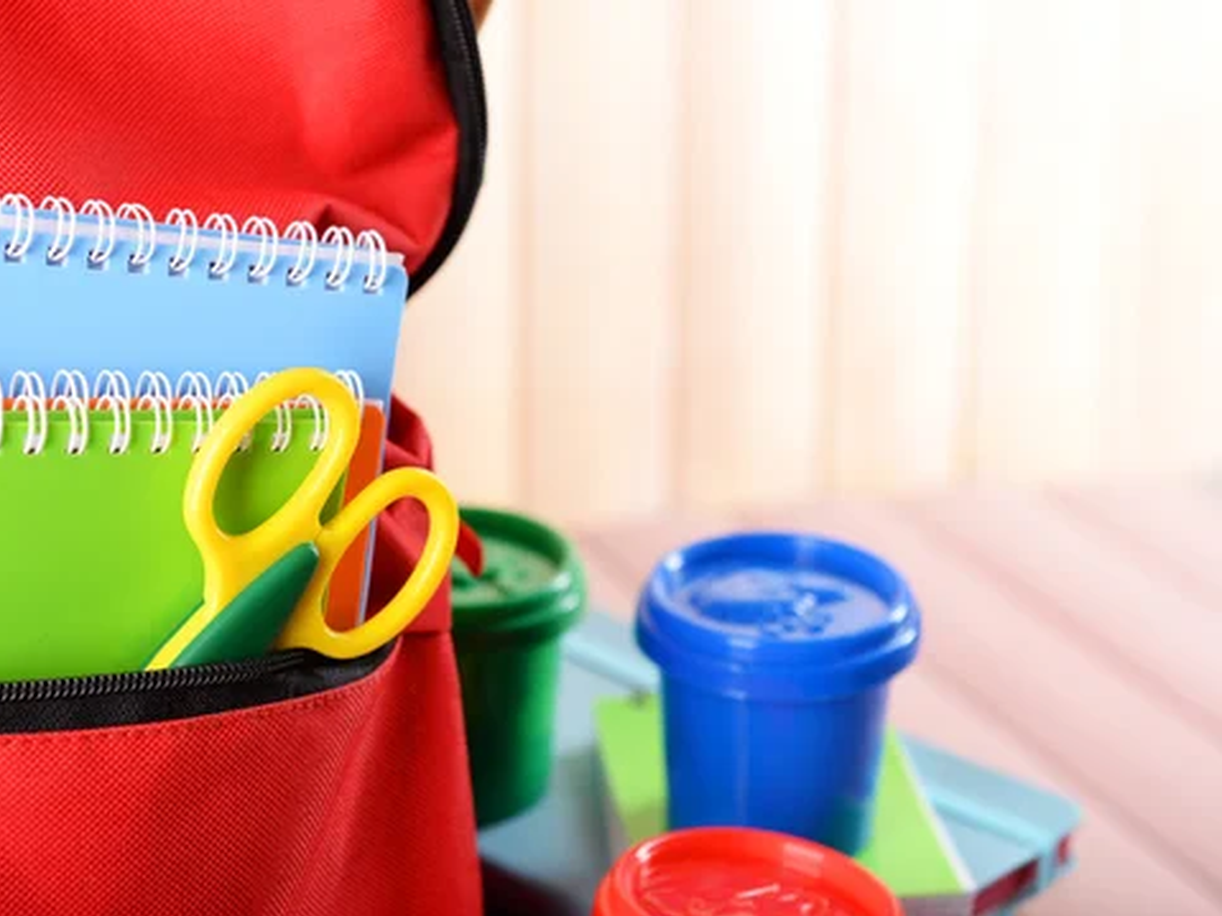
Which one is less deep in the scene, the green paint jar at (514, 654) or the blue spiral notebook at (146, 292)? the blue spiral notebook
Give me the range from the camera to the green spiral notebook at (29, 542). 53.1 centimetres
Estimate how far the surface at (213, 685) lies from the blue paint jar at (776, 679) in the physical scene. 16.3 centimetres
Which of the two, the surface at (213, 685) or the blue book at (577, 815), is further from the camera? the blue book at (577, 815)
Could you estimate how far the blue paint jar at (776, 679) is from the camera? 64.5 centimetres
